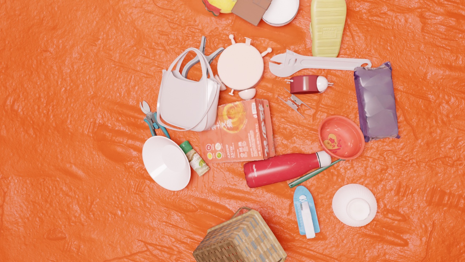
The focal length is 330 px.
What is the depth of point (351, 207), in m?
0.871
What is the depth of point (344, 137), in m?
0.874
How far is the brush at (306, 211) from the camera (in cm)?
91.8
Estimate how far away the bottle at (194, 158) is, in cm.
98.2
